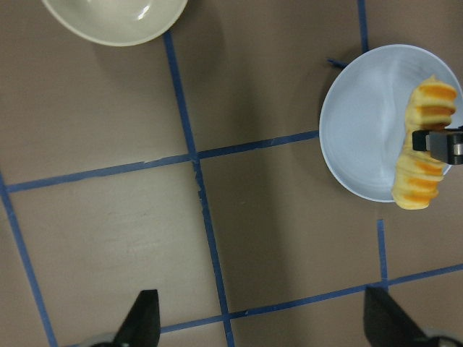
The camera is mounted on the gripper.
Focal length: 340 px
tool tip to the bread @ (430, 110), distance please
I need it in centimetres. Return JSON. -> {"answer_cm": 30.0}
